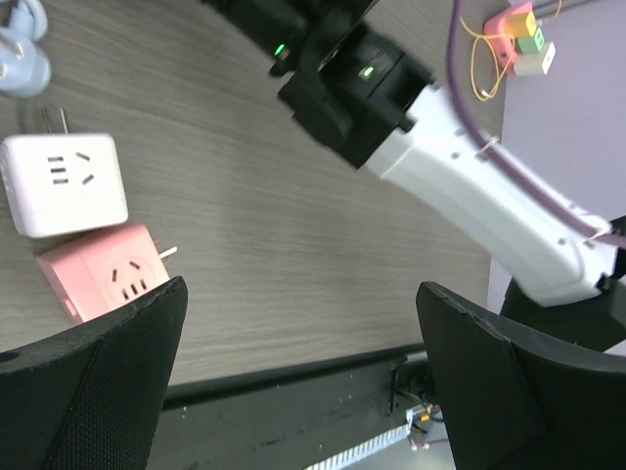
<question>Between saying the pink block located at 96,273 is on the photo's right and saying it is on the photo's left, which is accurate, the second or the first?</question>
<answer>The second.</answer>
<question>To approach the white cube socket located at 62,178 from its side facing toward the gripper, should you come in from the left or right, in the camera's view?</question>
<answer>Right.</answer>
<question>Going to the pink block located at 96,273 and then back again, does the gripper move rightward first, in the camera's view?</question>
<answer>No.</answer>
